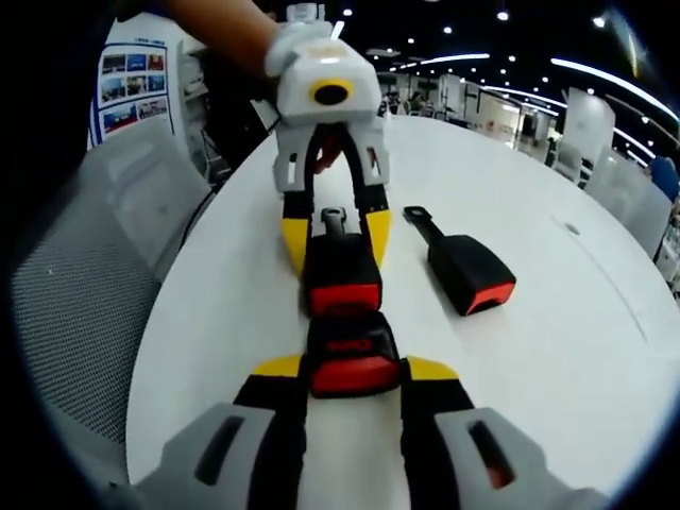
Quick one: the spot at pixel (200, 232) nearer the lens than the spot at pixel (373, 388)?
Nope
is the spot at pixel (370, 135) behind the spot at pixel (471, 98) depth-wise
Nope
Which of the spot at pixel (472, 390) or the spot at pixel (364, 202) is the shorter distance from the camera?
The spot at pixel (472, 390)
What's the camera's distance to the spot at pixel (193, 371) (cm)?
About 11.4 centimeters
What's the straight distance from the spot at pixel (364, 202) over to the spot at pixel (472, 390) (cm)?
About 15.6 centimeters
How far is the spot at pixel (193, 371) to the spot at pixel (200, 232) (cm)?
About 18.9 centimeters
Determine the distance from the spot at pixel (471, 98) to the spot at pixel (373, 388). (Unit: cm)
About 674.8 centimeters
